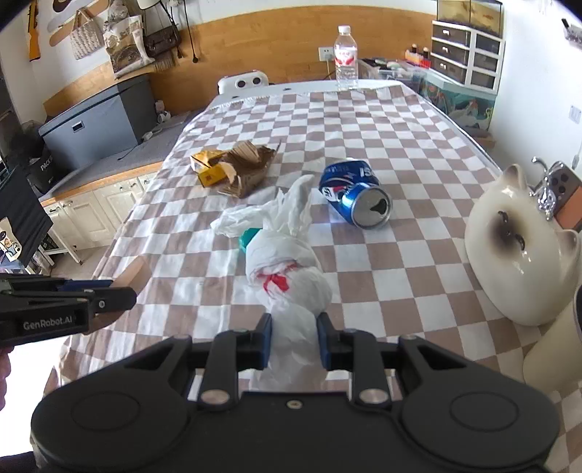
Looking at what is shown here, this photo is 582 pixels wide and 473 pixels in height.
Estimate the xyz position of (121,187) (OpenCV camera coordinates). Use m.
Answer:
(-0.906, -0.337, 1.159)

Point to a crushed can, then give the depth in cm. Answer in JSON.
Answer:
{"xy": [355, 198], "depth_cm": 29.8}

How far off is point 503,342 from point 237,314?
11.07 inches

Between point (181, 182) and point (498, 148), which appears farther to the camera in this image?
point (498, 148)

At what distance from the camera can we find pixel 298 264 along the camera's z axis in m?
0.145

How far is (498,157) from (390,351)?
136.1 centimetres

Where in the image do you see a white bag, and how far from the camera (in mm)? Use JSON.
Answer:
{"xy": [291, 277], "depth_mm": 139}

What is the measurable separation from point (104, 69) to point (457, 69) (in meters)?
1.964

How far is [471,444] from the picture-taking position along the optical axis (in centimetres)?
3.5

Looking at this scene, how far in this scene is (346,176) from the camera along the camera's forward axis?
345mm

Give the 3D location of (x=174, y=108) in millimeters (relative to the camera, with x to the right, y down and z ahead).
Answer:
(-764, -898, 1389)

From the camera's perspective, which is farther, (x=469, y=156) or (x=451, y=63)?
(x=451, y=63)

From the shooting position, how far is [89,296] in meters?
0.141

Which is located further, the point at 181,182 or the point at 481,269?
the point at 181,182

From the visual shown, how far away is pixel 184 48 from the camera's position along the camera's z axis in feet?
3.620

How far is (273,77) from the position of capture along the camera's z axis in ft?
4.289

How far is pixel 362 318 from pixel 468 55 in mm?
1184

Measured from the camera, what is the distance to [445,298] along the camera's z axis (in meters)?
0.253

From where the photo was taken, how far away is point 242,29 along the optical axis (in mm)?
1072
